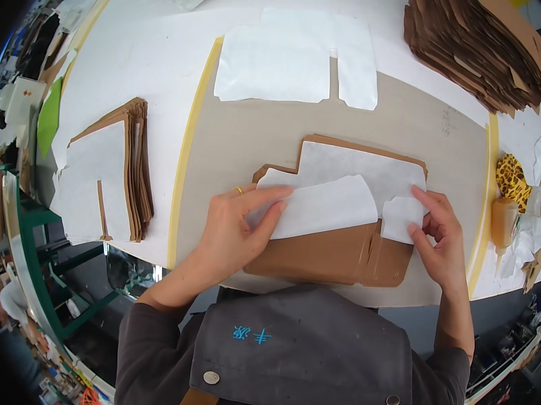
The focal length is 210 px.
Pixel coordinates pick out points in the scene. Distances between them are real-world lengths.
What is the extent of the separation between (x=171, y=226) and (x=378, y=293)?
330mm

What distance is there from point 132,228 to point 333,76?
0.365 meters

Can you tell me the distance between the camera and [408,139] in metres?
0.248

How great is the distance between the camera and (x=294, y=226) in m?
0.234

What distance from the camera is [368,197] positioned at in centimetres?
22.7

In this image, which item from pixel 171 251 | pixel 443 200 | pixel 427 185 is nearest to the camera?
pixel 443 200

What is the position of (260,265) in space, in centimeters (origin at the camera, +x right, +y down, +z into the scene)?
(-1.4, 8.5, 27.4)

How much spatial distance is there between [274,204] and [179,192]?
0.476 feet

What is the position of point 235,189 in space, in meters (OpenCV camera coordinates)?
(-0.038, -0.014, 0.222)

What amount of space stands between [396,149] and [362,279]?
0.195 m

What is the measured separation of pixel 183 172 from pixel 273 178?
5.24 inches

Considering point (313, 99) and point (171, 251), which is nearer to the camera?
point (313, 99)

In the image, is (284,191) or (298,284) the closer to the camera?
(284,191)

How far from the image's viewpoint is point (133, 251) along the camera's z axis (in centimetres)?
29.4

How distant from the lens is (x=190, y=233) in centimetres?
28.3

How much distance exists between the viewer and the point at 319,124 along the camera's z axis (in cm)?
25.8

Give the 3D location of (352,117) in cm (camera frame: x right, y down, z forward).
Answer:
(11.0, -11.7, 25.2)

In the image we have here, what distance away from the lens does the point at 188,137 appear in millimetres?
271

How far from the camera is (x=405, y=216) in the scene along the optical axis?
236 millimetres

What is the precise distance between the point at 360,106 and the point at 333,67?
7.0 cm

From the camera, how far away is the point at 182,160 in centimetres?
27.5

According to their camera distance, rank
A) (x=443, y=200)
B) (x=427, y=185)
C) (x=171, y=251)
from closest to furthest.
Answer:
(x=443, y=200) < (x=427, y=185) < (x=171, y=251)
